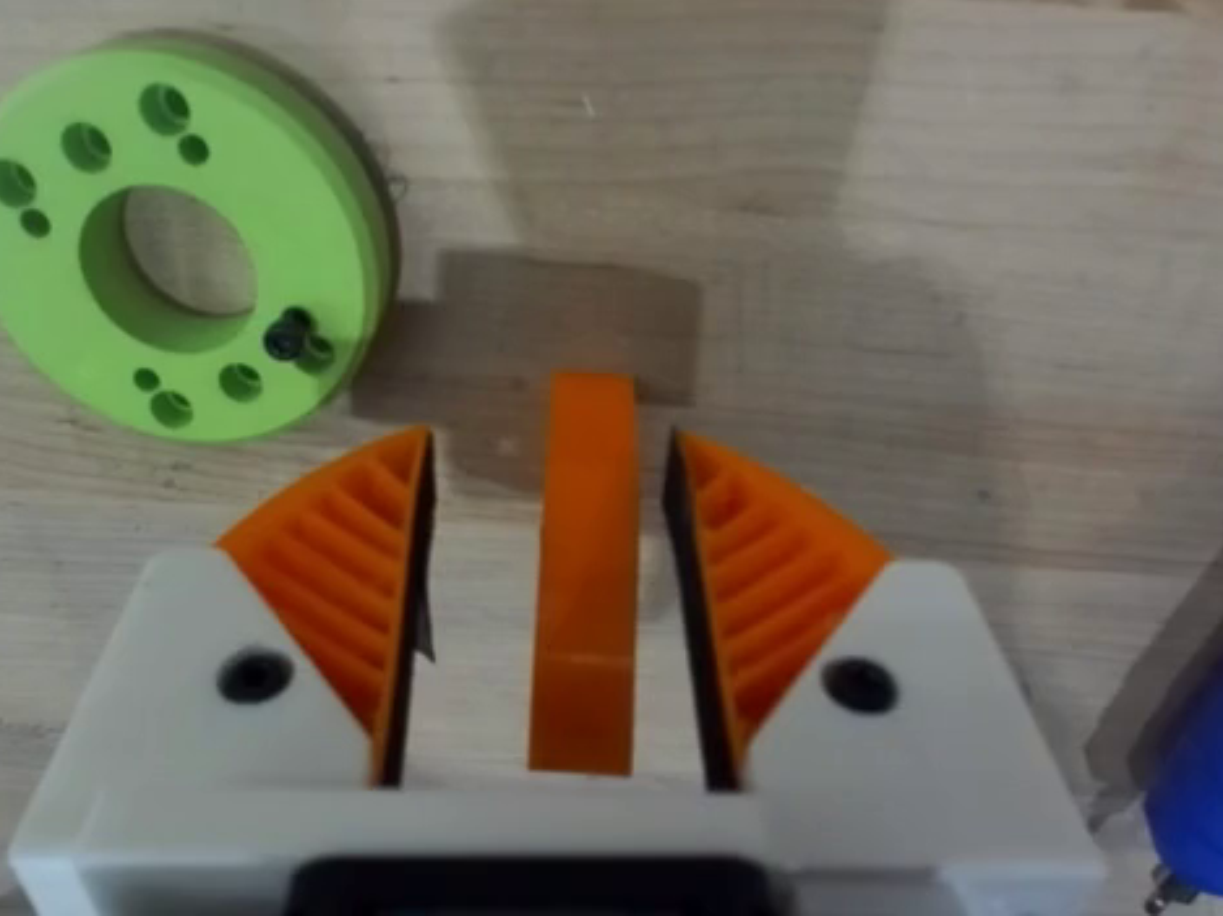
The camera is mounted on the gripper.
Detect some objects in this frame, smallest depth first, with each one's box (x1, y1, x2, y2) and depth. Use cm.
1. black screw: [821, 658, 900, 715]; 9.3 cm
2. black screw: [216, 647, 295, 705]; 9.6 cm
3. orange rectangular block: [529, 373, 639, 775]; 17.1 cm
4. black screw: [263, 308, 321, 363]; 20.1 cm

